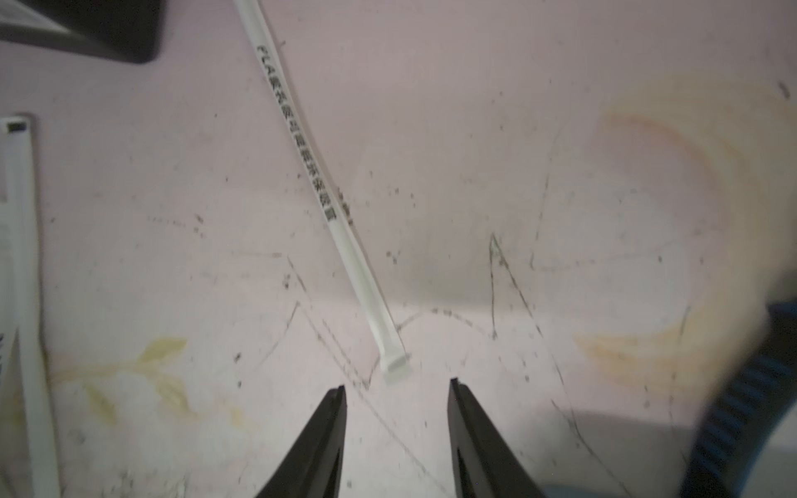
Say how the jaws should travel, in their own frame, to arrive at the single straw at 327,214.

Left by 1.4 in, up by 1.4 in, forward by 3.0 in.

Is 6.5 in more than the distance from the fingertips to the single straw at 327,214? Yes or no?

Yes.

